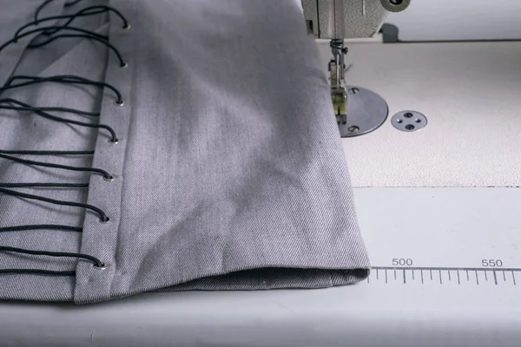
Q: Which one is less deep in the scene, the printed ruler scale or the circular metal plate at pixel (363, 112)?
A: the printed ruler scale
